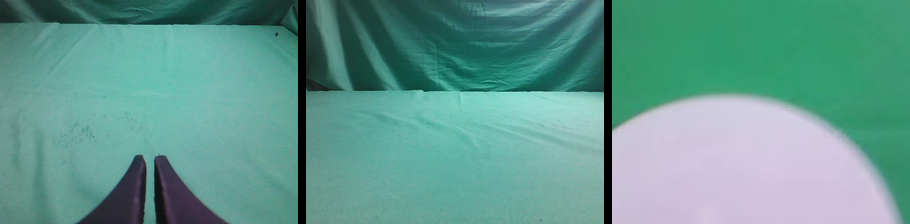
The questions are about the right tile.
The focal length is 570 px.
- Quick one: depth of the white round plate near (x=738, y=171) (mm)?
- 186 mm.
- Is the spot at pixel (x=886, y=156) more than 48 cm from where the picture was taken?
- No.
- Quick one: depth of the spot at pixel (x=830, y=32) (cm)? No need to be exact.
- 19 cm.
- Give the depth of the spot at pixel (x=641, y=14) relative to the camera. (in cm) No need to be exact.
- 19 cm.
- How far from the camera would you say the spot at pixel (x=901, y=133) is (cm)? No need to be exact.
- 20 cm.
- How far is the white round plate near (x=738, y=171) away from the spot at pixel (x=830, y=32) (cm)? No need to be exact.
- 6 cm.
